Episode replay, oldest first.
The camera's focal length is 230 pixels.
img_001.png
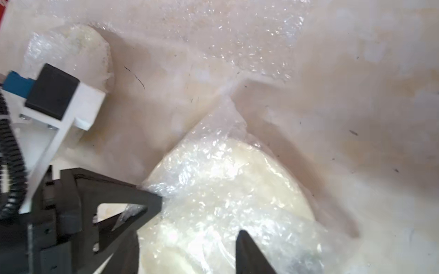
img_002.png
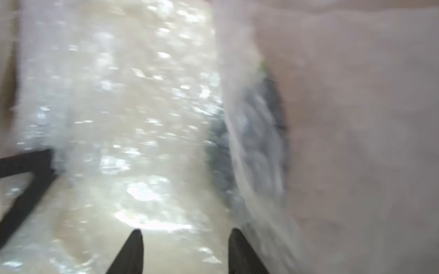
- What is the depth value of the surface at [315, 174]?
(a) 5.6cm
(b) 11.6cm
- b
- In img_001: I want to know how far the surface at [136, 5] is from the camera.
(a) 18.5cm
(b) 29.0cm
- b
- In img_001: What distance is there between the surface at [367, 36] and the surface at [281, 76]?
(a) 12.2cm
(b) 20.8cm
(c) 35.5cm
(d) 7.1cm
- d
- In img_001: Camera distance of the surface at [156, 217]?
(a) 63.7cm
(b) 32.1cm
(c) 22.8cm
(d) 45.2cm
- c
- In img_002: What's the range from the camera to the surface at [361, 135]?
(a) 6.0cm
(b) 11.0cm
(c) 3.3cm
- b
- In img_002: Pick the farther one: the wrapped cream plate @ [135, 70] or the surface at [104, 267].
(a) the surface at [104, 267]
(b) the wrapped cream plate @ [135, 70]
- a
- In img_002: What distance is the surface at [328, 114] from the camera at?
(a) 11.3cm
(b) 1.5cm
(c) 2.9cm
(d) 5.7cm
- a
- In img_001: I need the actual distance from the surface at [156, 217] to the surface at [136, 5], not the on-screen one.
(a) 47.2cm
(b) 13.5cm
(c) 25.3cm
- c
